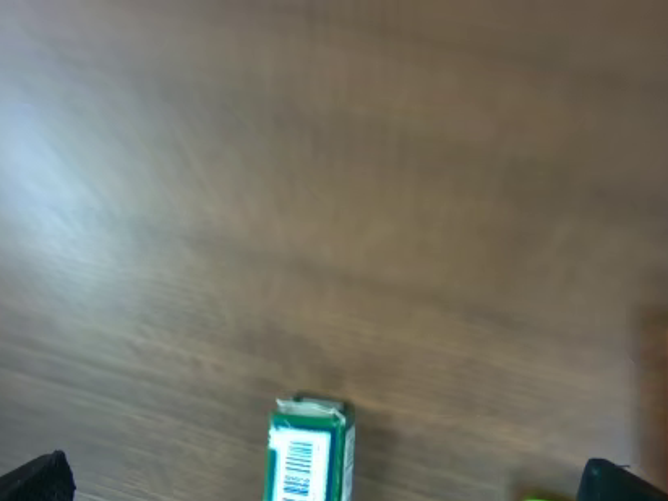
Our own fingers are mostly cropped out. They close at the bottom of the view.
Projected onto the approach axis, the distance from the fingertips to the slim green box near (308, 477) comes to 2.4 inches.
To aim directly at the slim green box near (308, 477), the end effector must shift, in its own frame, down.
